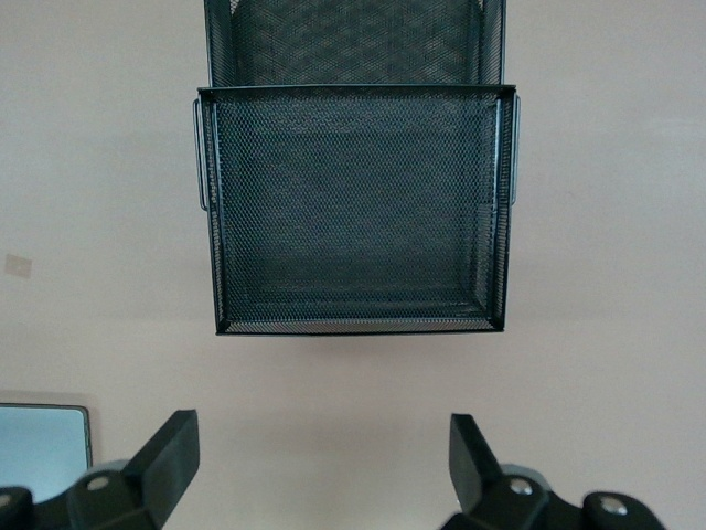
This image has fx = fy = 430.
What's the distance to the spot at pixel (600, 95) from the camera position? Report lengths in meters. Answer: ~0.479 metres
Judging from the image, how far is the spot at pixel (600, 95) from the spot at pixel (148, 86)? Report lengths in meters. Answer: ~0.509 metres
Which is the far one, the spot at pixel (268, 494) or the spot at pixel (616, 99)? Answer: The spot at pixel (268, 494)
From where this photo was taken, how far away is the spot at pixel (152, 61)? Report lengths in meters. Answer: ~0.467 metres
